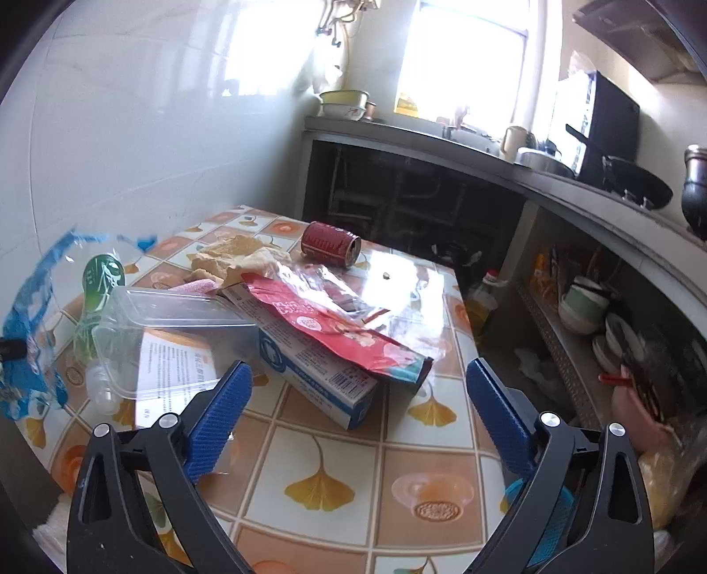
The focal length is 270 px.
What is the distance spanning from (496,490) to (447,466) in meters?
0.059

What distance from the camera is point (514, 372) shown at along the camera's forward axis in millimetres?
977

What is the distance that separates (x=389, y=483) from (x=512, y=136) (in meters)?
1.654

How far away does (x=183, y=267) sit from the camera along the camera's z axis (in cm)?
38.0

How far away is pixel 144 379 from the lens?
137 millimetres

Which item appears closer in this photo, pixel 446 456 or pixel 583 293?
pixel 446 456

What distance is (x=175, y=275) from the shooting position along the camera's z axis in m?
0.357

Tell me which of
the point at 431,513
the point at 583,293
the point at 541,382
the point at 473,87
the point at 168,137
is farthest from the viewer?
the point at 473,87

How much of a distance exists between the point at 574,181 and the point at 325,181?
3.931ft

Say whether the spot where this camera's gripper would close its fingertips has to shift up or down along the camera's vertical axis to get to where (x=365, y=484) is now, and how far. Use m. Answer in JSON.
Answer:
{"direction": "down", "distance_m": 0.116}

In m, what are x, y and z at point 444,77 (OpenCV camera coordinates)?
(0.505, -1.329, 1.230)

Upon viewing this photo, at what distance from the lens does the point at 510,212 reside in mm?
1235

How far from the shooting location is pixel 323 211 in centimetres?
152.3

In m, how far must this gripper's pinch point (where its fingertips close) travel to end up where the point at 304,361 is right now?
0.106

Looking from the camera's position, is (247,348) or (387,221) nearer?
(247,348)

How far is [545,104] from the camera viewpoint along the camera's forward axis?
106.5 cm

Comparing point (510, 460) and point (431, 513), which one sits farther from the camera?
point (431, 513)

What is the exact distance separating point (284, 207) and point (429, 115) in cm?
106.4

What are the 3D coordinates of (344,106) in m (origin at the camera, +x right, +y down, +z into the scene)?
(-0.076, -0.801, 0.964)

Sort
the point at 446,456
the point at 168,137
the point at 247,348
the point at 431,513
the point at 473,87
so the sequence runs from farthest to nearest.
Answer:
the point at 473,87, the point at 168,137, the point at 247,348, the point at 446,456, the point at 431,513

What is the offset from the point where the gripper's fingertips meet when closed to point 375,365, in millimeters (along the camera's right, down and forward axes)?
(10, 22, 86)

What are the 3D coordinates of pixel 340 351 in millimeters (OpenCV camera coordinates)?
(-18, 48, 219)

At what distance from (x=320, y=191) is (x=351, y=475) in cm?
138.5

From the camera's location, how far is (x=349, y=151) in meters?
1.379

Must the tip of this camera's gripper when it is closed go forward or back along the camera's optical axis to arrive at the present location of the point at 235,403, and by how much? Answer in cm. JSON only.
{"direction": "back", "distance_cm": 3.8}

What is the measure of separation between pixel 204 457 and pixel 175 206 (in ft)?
1.972

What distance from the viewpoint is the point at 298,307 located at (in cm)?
25.5
